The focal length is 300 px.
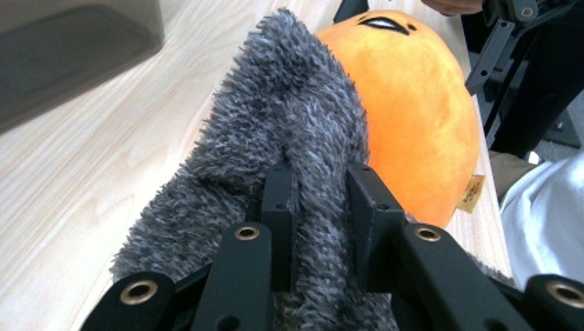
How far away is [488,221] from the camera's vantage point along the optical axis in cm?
19.8

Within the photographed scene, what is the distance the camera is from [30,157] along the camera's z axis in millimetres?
199

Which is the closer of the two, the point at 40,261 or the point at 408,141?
the point at 408,141

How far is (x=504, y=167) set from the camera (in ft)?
1.154

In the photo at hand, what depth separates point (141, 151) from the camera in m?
0.210

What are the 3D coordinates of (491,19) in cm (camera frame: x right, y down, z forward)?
(11.3, -8.3, 16.9)

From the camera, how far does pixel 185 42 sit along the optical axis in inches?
11.42

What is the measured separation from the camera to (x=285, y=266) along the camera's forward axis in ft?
0.251

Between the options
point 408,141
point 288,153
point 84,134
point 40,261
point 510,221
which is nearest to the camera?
point 288,153

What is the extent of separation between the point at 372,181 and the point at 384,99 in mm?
43

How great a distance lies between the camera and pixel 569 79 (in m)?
0.386

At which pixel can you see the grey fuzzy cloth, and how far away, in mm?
[276,157], 98 mm

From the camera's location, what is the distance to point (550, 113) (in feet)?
1.410

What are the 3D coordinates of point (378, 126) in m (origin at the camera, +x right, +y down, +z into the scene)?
(0.034, -0.015, 0.117)

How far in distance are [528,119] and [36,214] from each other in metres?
0.579

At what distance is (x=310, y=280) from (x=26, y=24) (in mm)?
256

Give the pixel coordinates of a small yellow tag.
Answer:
(473,193)

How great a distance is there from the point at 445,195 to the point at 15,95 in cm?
27.7

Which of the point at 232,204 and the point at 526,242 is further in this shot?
the point at 526,242
